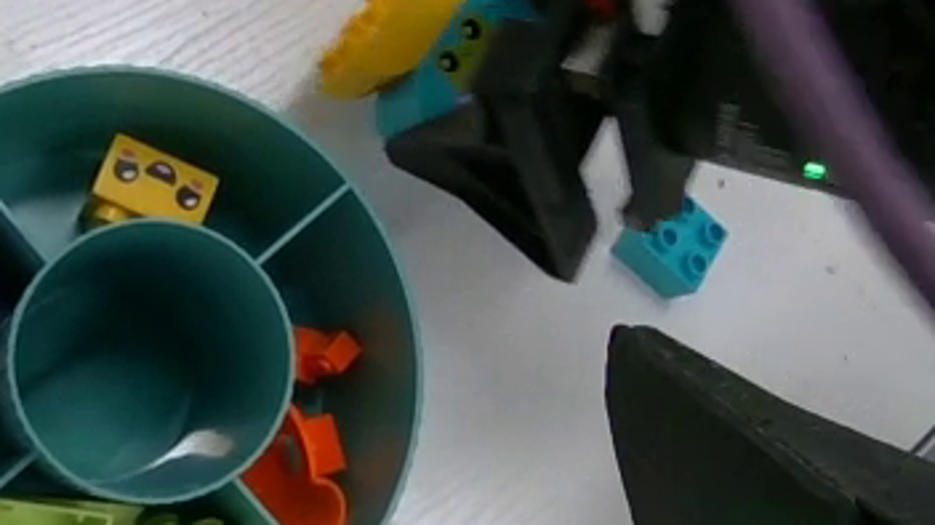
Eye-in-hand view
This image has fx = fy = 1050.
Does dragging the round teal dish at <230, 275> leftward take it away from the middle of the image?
yes
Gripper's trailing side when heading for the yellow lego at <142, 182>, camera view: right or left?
right
